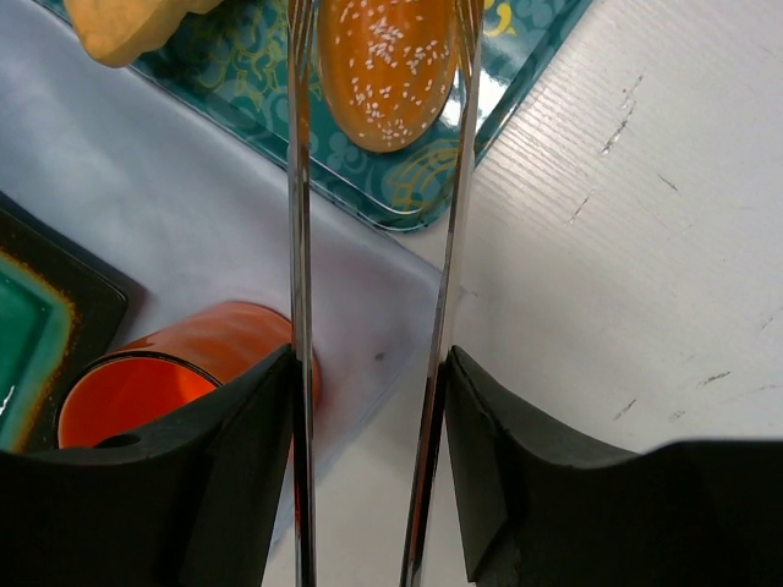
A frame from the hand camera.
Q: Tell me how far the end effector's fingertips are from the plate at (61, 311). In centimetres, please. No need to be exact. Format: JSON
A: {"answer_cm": 20}
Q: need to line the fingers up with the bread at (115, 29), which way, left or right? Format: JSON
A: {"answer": "left"}
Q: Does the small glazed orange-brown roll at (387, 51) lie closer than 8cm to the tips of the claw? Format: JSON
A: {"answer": false}
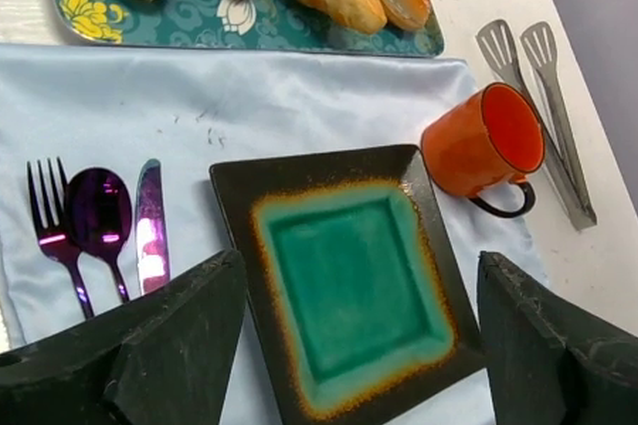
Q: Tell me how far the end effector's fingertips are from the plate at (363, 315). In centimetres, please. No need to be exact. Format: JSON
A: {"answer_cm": 29}
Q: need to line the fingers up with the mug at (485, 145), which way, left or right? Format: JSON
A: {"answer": "right"}
